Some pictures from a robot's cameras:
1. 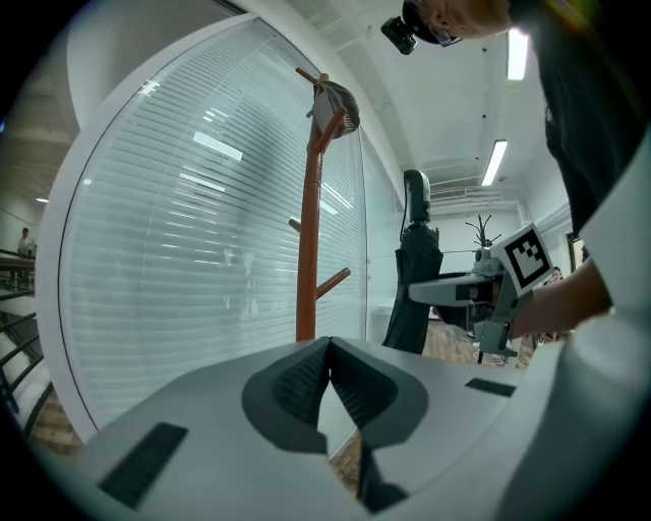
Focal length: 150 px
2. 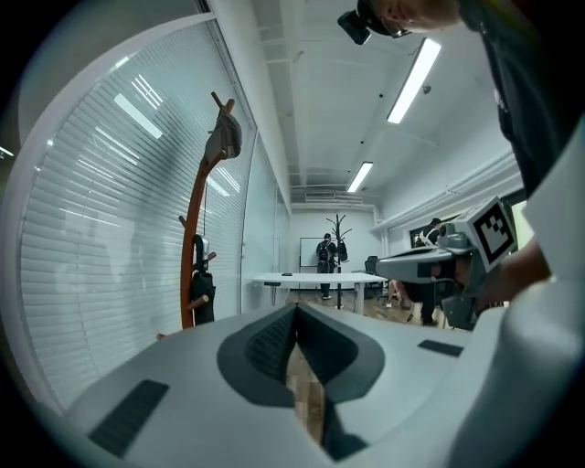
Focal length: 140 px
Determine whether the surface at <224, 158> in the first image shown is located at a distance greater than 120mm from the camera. Yes
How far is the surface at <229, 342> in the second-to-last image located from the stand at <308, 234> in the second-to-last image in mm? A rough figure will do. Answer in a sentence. The stand at <308, 234> in the second-to-last image lies at a distance from the surface at <229, 342> in the second-to-last image of about 286mm.
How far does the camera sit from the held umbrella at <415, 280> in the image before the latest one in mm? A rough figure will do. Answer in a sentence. From the lens, the held umbrella at <415, 280> in the image before the latest one is about 205mm away.
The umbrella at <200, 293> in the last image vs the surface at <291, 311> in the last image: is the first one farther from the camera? Yes
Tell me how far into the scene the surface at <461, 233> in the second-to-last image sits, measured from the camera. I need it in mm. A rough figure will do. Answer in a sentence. The image puts the surface at <461, 233> in the second-to-last image at a depth of 2725mm.
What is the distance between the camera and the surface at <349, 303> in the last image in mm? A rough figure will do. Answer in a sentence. Relative to the camera, the surface at <349, 303> in the last image sits at a depth of 2746mm.
